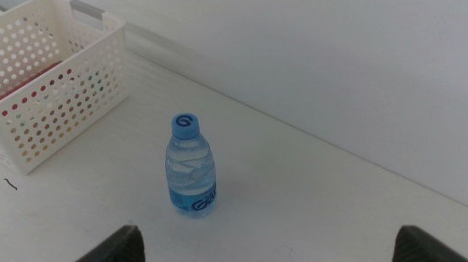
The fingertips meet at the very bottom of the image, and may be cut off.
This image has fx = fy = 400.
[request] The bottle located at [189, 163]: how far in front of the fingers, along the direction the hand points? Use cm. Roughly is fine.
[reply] 35 centimetres
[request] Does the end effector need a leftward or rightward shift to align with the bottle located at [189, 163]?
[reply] left
